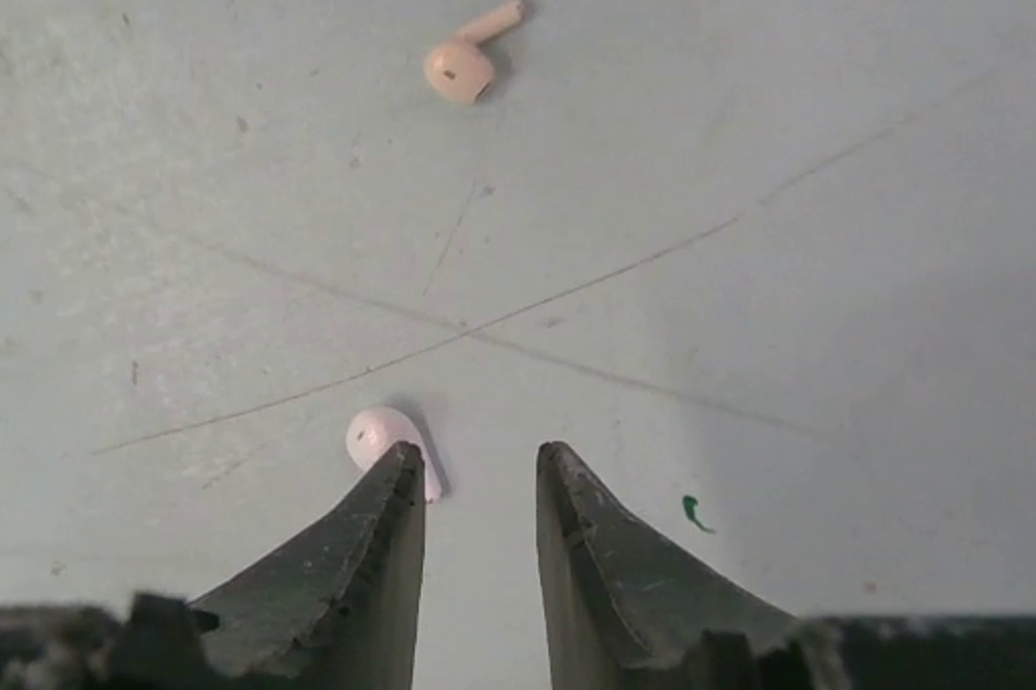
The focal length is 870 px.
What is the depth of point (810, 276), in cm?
22.9
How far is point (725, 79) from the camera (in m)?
0.227
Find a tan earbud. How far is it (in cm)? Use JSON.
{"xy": [456, 63], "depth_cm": 22.1}
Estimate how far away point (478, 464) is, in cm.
24.0
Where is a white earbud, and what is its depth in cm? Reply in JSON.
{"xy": [373, 421], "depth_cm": 23.5}
